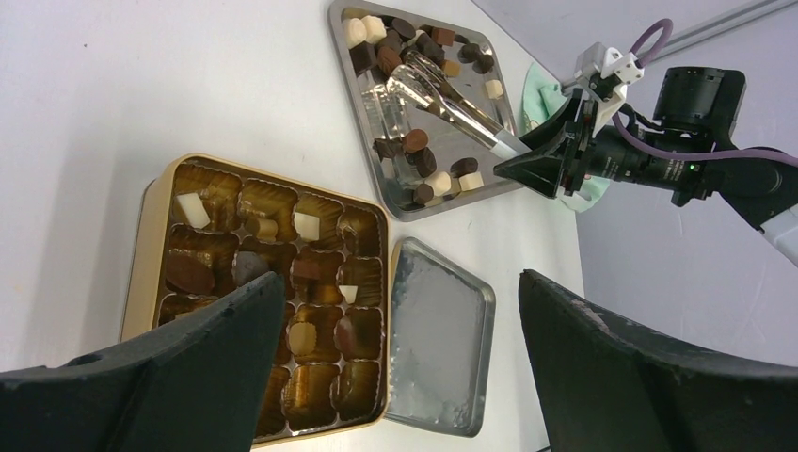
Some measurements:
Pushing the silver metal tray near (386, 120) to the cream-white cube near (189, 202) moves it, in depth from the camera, closer
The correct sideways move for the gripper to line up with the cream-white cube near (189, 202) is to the left.
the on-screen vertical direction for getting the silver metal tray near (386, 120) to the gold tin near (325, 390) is down
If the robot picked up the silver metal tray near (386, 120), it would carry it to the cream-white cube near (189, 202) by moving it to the left in the frame.
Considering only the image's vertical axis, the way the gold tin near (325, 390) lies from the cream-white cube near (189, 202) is down.
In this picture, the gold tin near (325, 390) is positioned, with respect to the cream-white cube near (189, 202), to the right.
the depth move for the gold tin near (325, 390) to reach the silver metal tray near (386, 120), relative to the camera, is farther
